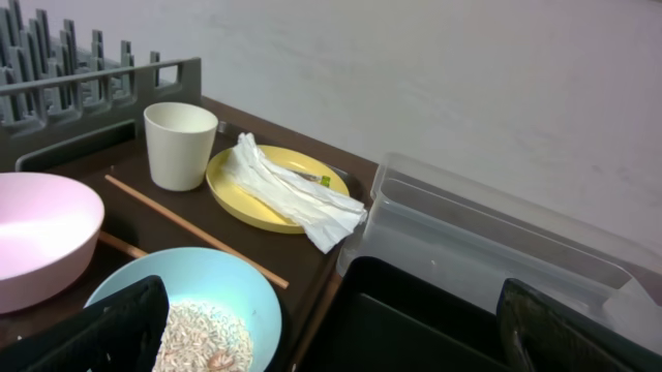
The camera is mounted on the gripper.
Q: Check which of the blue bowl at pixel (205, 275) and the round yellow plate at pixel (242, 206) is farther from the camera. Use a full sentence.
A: Of the blue bowl at pixel (205, 275) and the round yellow plate at pixel (242, 206), the one with the larger depth is the round yellow plate.
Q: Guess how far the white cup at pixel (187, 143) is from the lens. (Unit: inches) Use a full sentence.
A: Looking through the camera, the white cup at pixel (187, 143) is about 14 inches away.
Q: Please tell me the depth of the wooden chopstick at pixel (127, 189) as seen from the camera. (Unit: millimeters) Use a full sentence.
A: Looking through the camera, the wooden chopstick at pixel (127, 189) is about 365 millimeters away.
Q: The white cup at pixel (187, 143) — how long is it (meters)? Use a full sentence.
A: Measured end to end, the white cup at pixel (187, 143) is approximately 0.10 meters.
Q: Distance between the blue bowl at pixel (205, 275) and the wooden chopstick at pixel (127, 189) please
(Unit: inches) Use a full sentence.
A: The Euclidean distance from the blue bowl at pixel (205, 275) to the wooden chopstick at pixel (127, 189) measures 7 inches.
